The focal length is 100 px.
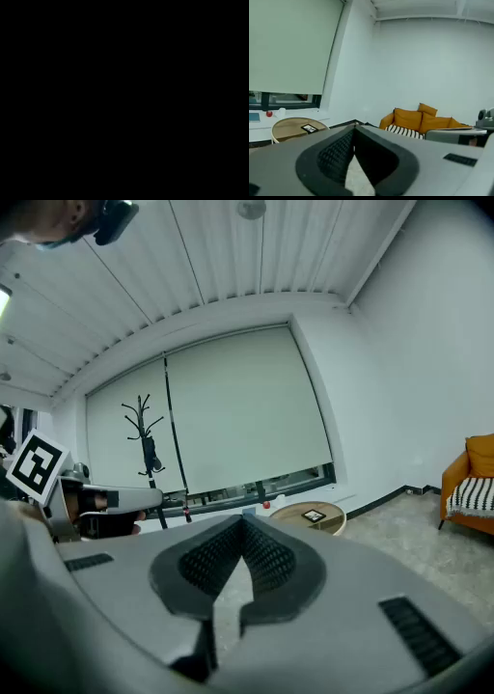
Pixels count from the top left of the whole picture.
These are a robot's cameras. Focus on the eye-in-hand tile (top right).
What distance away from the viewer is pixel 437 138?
0.504 feet

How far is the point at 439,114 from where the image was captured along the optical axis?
1894 mm

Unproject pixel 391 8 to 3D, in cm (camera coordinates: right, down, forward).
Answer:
(56.5, -205.2, 184.4)

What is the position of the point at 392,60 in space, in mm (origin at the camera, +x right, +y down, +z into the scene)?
(485, -832, 2170)

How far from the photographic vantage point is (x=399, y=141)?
8.1 cm

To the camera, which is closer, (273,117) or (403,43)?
(273,117)

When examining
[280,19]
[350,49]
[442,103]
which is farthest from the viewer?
[442,103]

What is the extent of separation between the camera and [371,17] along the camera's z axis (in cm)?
201.1

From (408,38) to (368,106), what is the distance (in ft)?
5.94

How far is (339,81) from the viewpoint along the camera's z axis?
5.527 feet

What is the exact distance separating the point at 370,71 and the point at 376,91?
49.2 cm

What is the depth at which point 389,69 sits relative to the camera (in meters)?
2.21

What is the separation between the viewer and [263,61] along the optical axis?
2.318ft

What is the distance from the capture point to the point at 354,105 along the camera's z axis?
2.30 meters

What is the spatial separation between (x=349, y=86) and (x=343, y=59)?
0.57m

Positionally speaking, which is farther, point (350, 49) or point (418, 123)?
point (418, 123)

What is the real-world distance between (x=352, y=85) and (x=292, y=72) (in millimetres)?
1183
